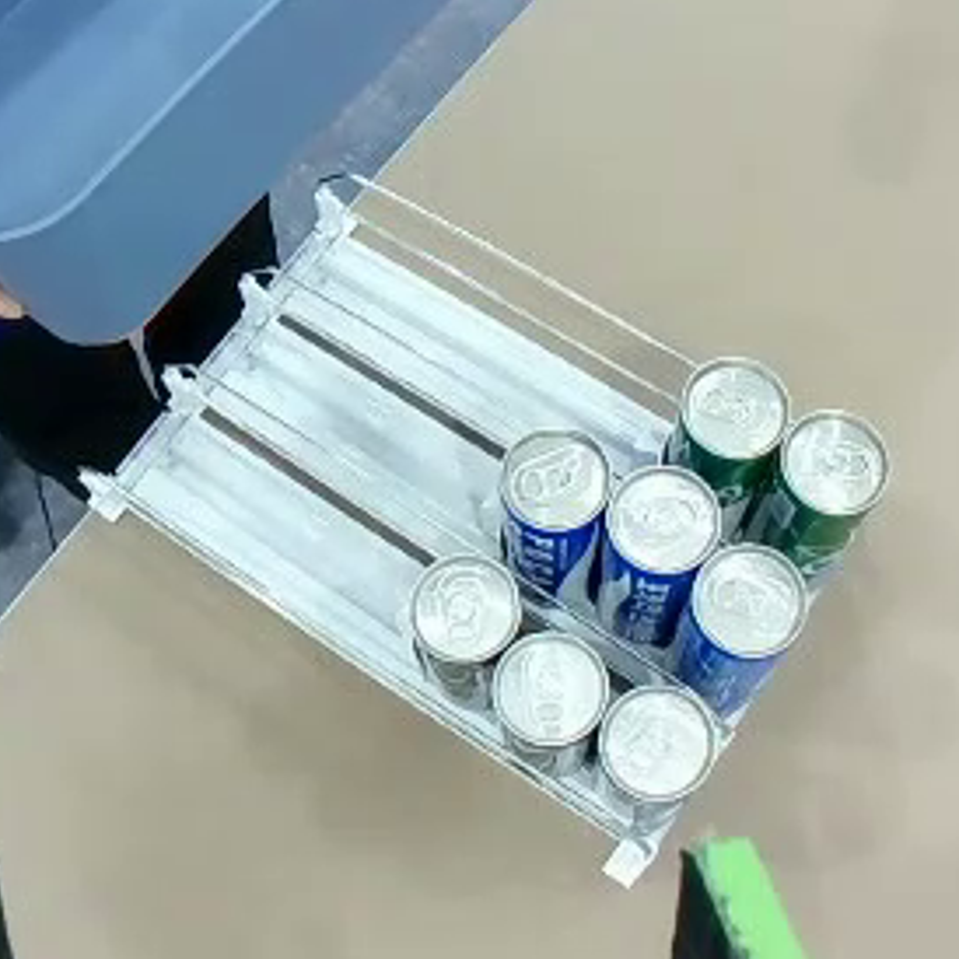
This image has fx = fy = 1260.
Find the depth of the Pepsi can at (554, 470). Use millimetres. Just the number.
568

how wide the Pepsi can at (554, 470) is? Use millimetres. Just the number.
44

